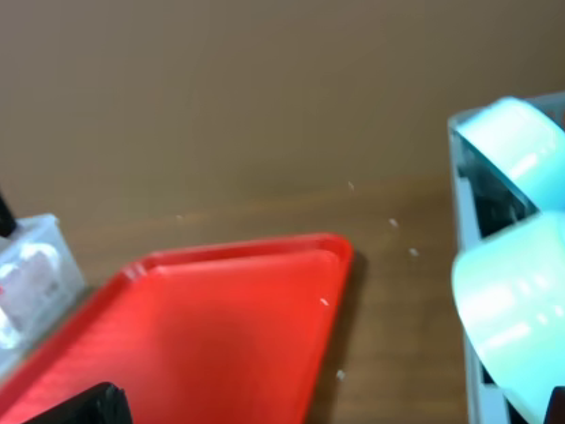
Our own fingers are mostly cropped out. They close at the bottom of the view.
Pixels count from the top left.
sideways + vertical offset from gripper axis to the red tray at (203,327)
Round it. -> 13 cm to the left, 18 cm down.
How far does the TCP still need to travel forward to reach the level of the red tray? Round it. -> Approx. 28 cm.
